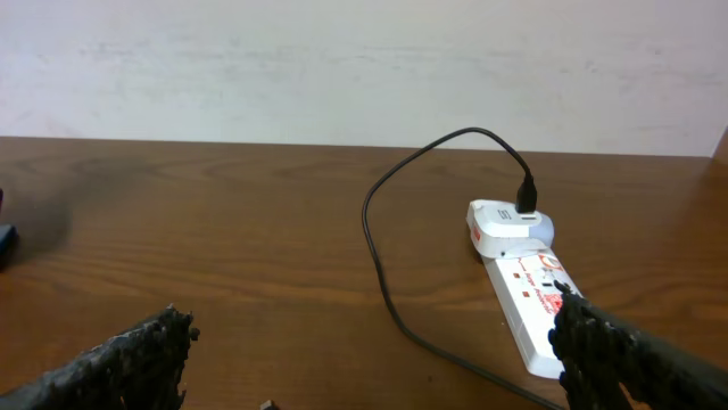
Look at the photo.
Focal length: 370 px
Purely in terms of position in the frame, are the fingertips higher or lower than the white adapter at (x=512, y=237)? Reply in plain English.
In the frame, the fingertips appear lower than the white adapter at (x=512, y=237).
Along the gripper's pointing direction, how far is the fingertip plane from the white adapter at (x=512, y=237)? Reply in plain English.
Looking down the gripper's axis, the fingertips are behind the white adapter at (x=512, y=237) by 21.7 centimetres.
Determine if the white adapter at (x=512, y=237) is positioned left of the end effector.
no
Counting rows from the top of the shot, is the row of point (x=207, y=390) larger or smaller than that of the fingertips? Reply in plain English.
The row number is larger for point (x=207, y=390).
